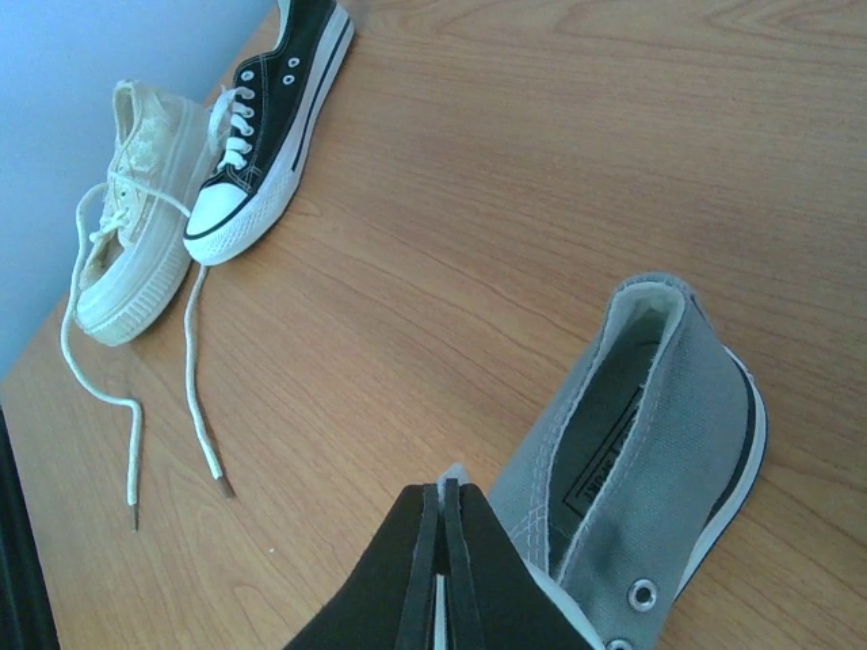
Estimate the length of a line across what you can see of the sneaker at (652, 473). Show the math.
Actual size ≈ 6.5 cm
Edge pixels: (549, 408), (730, 522)
Apparent size = √((730 − 549)² + (522 − 408)²) = 214 px
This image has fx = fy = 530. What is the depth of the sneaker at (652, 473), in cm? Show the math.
Depth = focal length × actual size / apparent size = 530 × 6.5 / 214 = 16.1 cm
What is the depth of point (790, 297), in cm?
19.3
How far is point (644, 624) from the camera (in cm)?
14.5
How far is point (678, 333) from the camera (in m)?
0.14
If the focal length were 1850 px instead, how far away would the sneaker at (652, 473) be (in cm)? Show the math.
Depth = focal length × actual size / apparent size = 1850 × 6.5 / 214 = 56.2 cm
